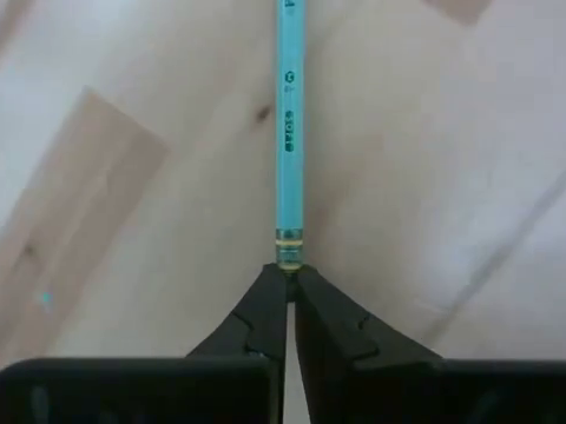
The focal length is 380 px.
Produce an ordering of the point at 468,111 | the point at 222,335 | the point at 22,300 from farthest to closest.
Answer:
the point at 22,300
the point at 468,111
the point at 222,335

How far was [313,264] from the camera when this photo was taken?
115 millimetres

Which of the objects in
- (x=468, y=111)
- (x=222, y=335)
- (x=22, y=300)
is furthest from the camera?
(x=22, y=300)

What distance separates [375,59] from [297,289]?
0.069m

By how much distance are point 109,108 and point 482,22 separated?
0.114 m

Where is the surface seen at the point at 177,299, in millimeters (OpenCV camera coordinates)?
(-34, 28, 121)

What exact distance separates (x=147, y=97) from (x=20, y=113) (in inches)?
1.94

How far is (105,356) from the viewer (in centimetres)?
12.8

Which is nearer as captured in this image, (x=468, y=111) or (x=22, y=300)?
(x=468, y=111)

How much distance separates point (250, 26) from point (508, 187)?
0.087 meters

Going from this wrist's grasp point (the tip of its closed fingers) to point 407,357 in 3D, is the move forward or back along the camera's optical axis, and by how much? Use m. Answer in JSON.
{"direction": "back", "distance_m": 0.049}

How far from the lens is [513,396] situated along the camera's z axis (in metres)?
0.038

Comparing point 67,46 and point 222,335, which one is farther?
point 67,46

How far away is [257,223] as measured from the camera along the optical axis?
11.7cm

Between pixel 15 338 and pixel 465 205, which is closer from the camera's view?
pixel 465 205

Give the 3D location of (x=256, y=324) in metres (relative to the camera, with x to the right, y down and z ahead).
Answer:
(-0.005, 0.021, 0.070)

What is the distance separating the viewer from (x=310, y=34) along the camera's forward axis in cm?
11.3

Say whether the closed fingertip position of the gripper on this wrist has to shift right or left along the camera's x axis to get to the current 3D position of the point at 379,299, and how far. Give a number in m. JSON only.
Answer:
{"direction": "right", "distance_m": 0.026}

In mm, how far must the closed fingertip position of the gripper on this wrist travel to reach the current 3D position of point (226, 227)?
25

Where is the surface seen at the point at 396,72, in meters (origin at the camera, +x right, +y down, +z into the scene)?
(0.032, -0.039, 0.110)

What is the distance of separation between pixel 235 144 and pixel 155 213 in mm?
34

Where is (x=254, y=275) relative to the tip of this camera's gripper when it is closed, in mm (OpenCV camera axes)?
(-11, 0, 8)

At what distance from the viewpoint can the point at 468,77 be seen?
0.108 meters

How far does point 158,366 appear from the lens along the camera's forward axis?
34mm

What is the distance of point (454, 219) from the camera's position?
10.9 cm

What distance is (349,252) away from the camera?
0.372ft
